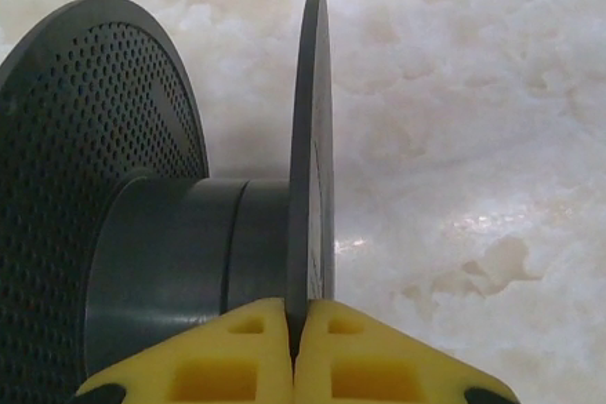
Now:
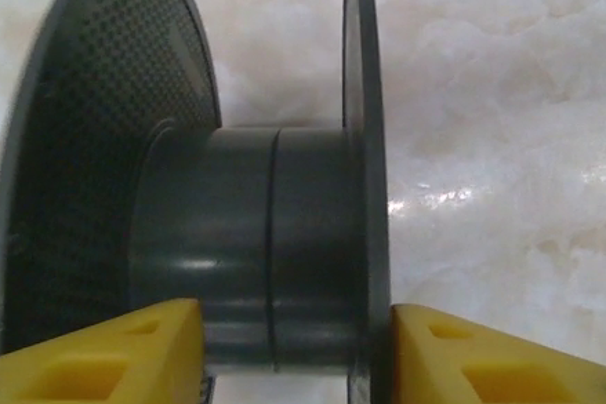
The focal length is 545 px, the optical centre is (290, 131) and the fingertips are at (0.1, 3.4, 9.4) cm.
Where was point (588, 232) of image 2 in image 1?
[446, 275]
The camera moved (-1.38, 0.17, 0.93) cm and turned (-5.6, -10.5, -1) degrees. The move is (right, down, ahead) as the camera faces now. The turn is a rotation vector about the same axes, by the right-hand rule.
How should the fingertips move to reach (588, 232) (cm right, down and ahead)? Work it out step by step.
In image 1: (446, 275)
Lens distortion: small, but the parallax is too slight for a reliable depth
Depth ≈ 27.2 cm
Right of the camera ≈ 15.1 cm
Down from the camera ≈ 5.1 cm
From the fingertips = (right, down, depth) - fingertips = (15.1, 5.1, 27.2) - (0.1, 3.4, 9.4) = (15.0, 1.7, 17.8) cm
Between the fingers? no
